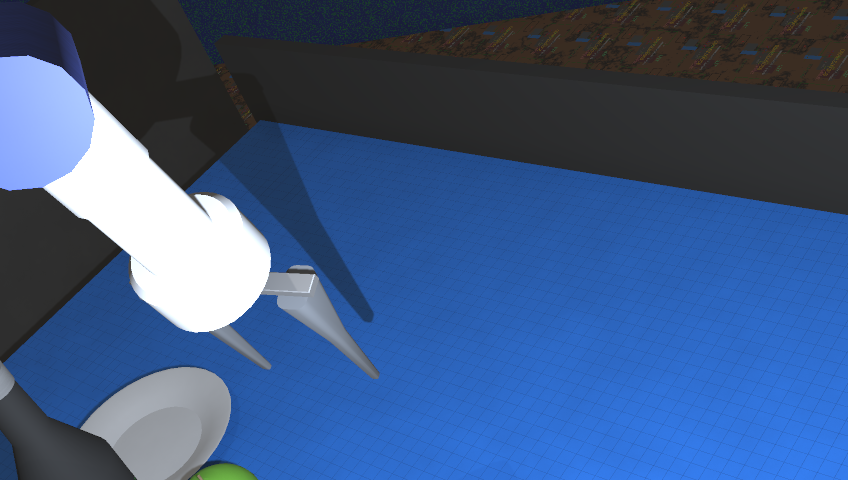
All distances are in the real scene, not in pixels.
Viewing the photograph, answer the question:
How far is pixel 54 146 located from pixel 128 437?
76.5 centimetres

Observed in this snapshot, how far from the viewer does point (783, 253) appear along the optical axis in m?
1.082

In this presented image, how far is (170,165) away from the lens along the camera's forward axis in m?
1.617

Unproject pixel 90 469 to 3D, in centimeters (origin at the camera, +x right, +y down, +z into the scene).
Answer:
(-24.8, 17.0, 88.4)

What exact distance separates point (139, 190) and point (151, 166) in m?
0.017

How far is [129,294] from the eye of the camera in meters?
1.413

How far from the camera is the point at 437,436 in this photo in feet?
3.485

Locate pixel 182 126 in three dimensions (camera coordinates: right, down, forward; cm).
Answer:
(-32.9, -15.5, 162.1)

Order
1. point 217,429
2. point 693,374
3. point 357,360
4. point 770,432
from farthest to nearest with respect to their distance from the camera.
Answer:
point 217,429 > point 693,374 > point 770,432 > point 357,360

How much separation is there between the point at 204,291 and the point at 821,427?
1.783ft

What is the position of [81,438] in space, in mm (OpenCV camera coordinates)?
(-257, 149, 891)

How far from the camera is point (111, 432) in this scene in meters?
1.215

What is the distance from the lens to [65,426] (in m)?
0.889

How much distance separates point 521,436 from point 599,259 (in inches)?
8.73

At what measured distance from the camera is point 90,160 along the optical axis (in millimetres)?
526

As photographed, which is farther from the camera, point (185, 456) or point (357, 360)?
point (185, 456)

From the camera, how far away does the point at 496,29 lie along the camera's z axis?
129.74 inches

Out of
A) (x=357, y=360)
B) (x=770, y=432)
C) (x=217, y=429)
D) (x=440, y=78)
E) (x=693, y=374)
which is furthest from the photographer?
(x=440, y=78)

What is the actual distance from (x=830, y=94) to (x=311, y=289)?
595 millimetres

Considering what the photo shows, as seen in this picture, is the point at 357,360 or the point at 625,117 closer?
the point at 357,360

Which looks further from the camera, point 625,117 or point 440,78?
point 440,78

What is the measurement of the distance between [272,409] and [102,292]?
0.375 metres

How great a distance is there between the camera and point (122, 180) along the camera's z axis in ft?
1.787
